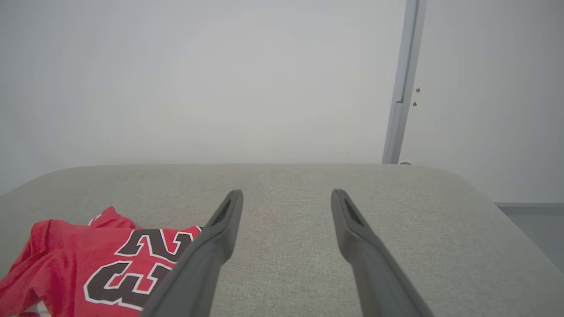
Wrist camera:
Operator: Which one is closer to the lens, the spot at pixel (x=363, y=138) or the spot at pixel (x=198, y=22), in this image?
Robot: The spot at pixel (x=198, y=22)
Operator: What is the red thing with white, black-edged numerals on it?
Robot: It is a piece of fabric that looks like a sports jersey.
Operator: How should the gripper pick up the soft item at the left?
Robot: Pinch a raised fold of the fabric and lift it slowly so it doesn't slip.
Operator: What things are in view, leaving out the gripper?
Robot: Red numbered cloth, grey surface, pale wall, upright grey strip
Operator: nearer the camera? the spot at pixel (x=209, y=30) or the spot at pixel (x=121, y=147)
Robot: The spot at pixel (x=209, y=30)
Operator: distance from camera to the spot at pixel (x=110, y=241), in millimetres? Roughly is fine. Write numbers in words.
Robot: Two hundred forty millimetres
Operator: What's the z-distance of the spot at (x=88, y=264) from the camera, in millimetres? Roughly is fine. Write numbers in words.
Robot: Two hundred eleven millimetres
